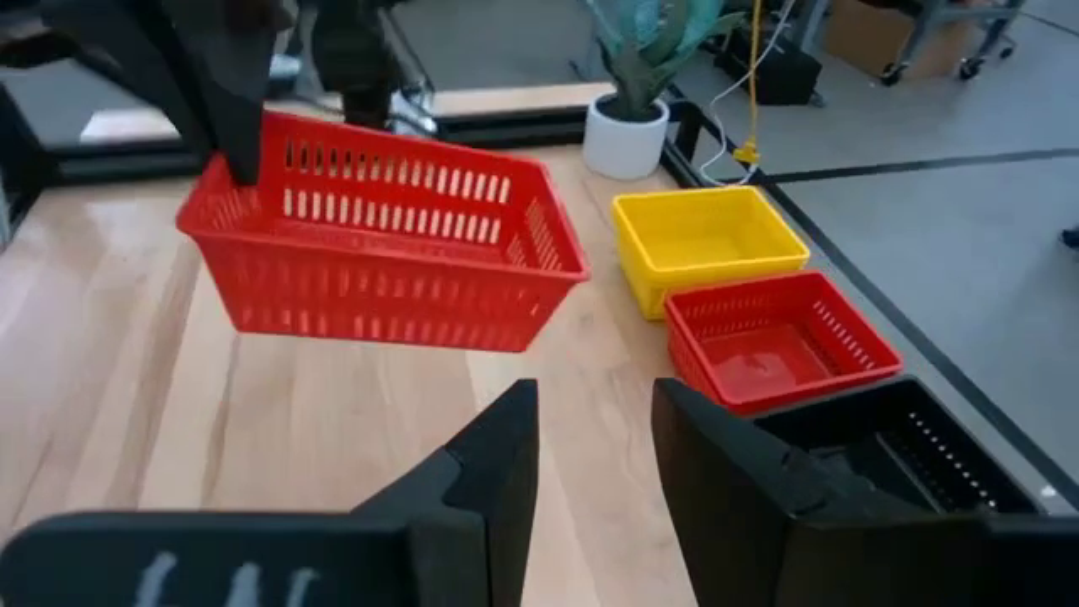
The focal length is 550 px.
1. How wide is the red basket near <778, 344>, so I know how far to open the claw, in cm? Number only.
15.1
2. Estimate how far from the lens the yellow basket near <702, 236> is. Measure in cm. Number only.
56.5
3. Can you tell me which is farther away, the white pot near <624, 144> or the red basket near <778, 344>?
white pot
4. Which is at less depth: the cardboard box or the black basket near <882, 430>?
black basket
5. What's the 3D distance the cardboard box near <867, 31> to the red basket near <778, 344>, in cm? Number only.
349.0
